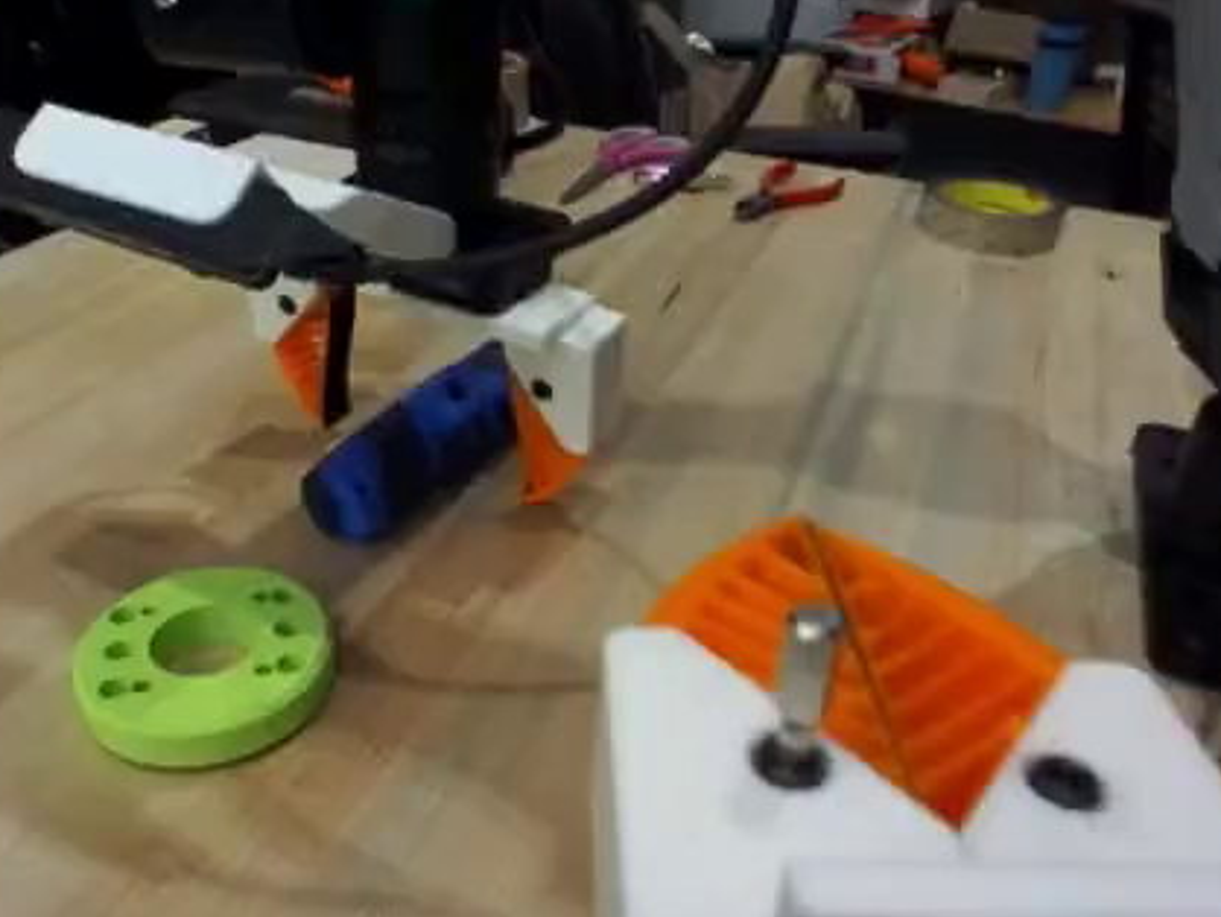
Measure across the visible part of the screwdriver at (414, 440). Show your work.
True span ≈ 4.6 cm
Edges: (389, 406), (449, 489)
Span in the image = √((449 − 389)² + (489 − 406)²) = 102 px
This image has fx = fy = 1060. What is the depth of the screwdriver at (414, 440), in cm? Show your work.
Distance = focal length × true span ÷ span in the image = 1060 × 4.6 ÷ 102 = 47.8 cm
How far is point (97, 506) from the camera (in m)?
0.477
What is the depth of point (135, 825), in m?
0.336
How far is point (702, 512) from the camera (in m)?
0.493
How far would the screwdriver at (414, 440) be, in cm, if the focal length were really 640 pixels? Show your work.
Distance = focal length × true span ÷ span in the image = 640 × 4.6 ÷ 102 = 28.9 cm
